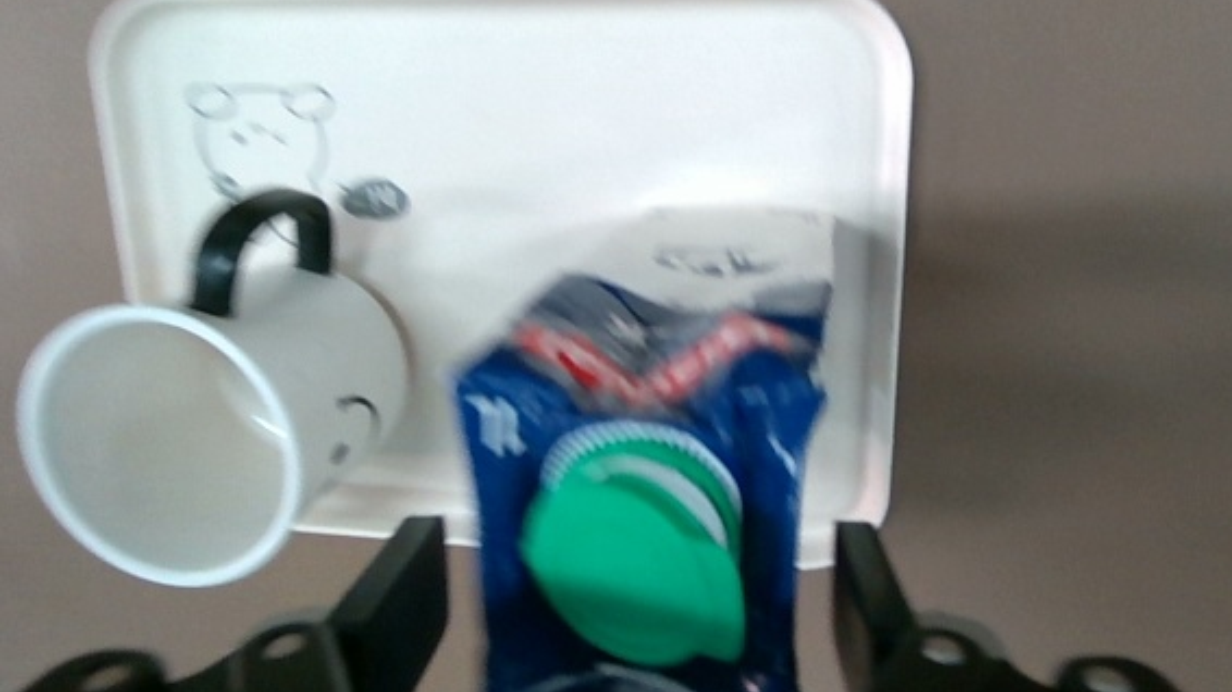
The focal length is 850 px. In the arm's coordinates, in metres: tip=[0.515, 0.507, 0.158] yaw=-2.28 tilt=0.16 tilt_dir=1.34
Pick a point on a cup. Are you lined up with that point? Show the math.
Cup: at (175, 445)
Where the gripper would land: (646, 557)
Gap right in the image ≈ -0.206 m
Gap up in the image ≈ -0.040 m (measured parallel to the ground, though from here the point appears above the landing spot)
Image right, in the arm's axes = (cos(yaw), sin(yaw)) = (cos(-2.28), sin(-2.28)) = (-0.651, -0.759)
Image up, in the arm's axes = (-sin(yaw), cos(yaw)) = (0.759, -0.651)
Move = gap right × image right + gap up × image up = -0.206 × (-0.651, -0.759) + (-0.040) × (0.759, -0.651) = (0.104, 0.182) m
Target = tip + move = (0.515, 0.507) + (0.104, 0.182) = (0.619, 0.689) m
Distance to move = √(0.104² + 0.182²) = 0.210 m
Lined up (within 0.02 m)? 0.210 ≥ 0.02, so no
